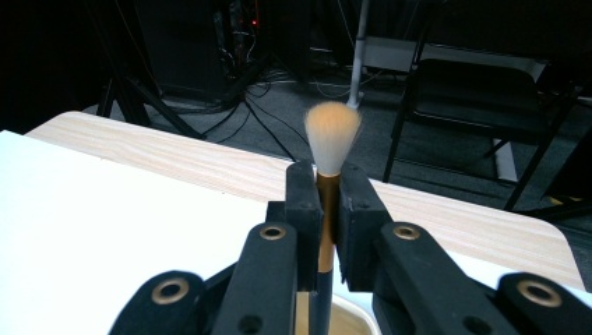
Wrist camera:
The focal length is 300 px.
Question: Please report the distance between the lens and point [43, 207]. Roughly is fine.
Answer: about 36 cm

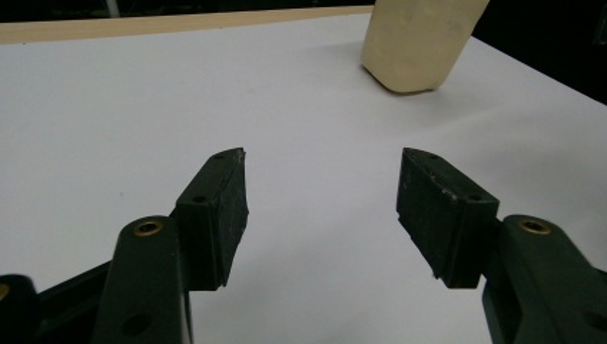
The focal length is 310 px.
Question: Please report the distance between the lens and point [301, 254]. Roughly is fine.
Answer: about 19 cm

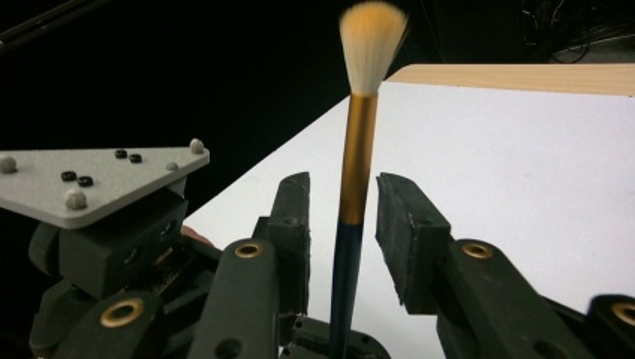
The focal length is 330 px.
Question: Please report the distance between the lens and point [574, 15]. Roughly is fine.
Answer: about 158 cm

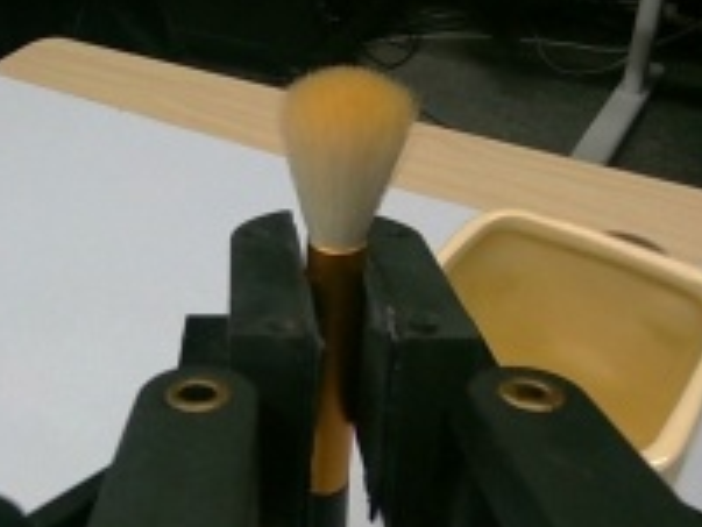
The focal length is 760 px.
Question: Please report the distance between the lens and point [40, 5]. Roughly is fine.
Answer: about 156 cm

